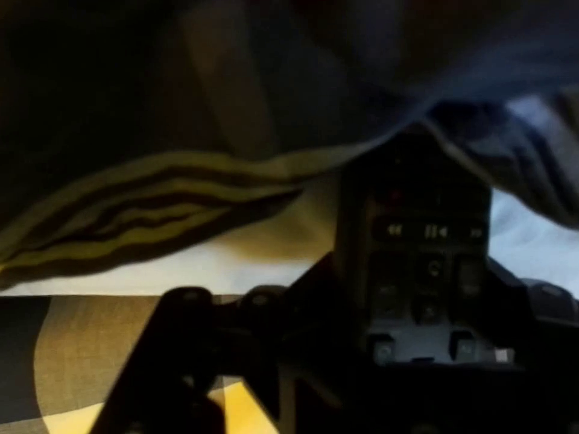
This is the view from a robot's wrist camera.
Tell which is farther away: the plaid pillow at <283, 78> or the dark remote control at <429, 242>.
the dark remote control
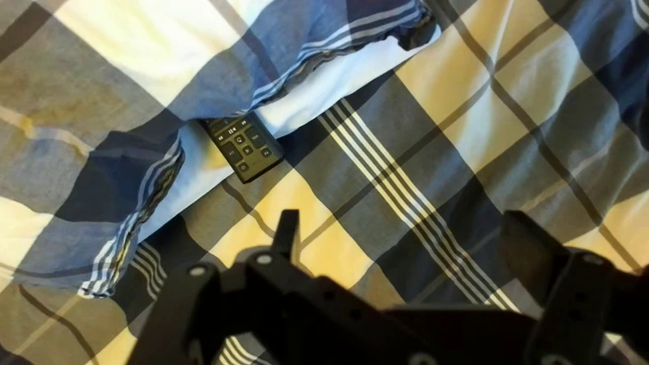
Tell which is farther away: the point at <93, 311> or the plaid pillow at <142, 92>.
the point at <93, 311>
